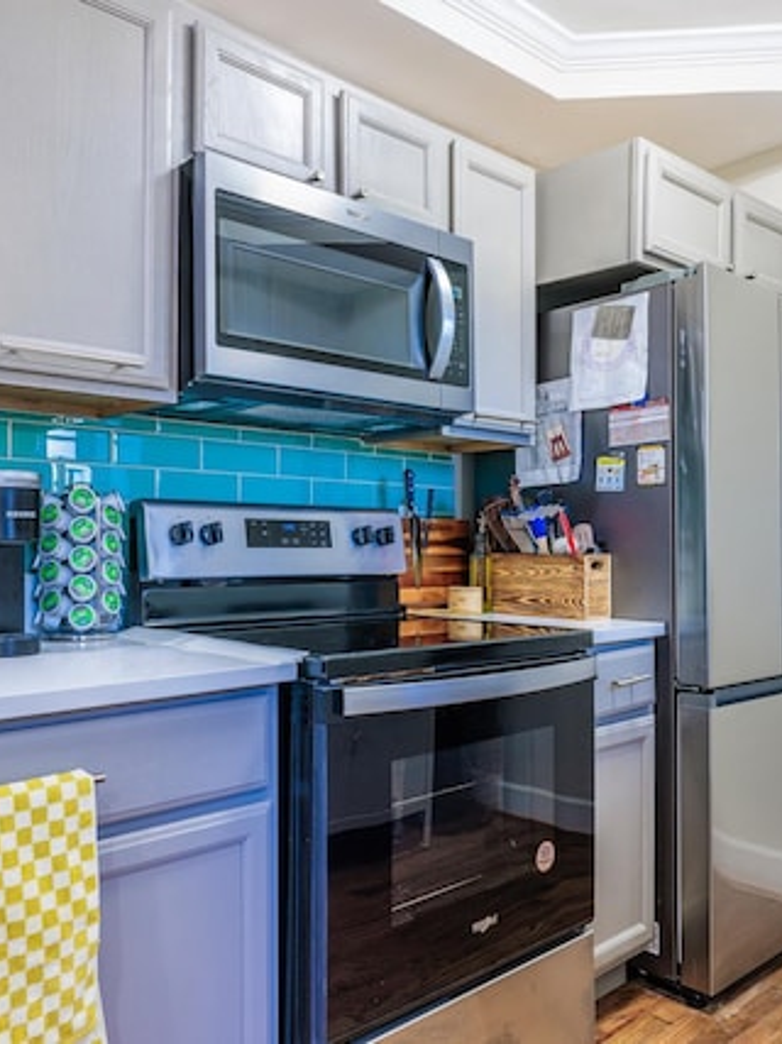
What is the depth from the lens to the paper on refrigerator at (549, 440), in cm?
248.8
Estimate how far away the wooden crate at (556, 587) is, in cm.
233.6
